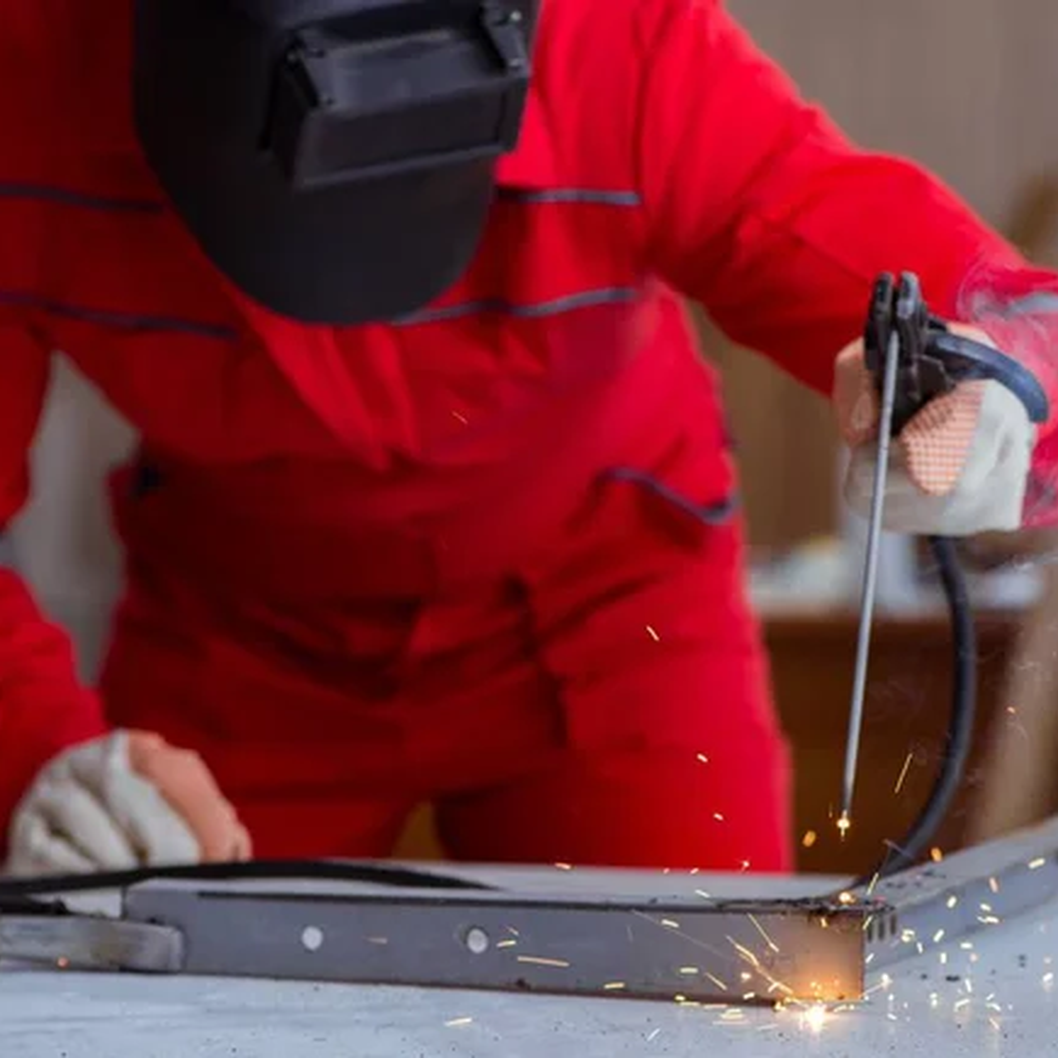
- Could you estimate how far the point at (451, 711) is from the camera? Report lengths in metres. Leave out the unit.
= 2.07
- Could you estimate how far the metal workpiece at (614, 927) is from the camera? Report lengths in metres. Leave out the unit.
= 1.44
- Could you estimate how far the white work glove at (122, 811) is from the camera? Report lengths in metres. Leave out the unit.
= 1.84
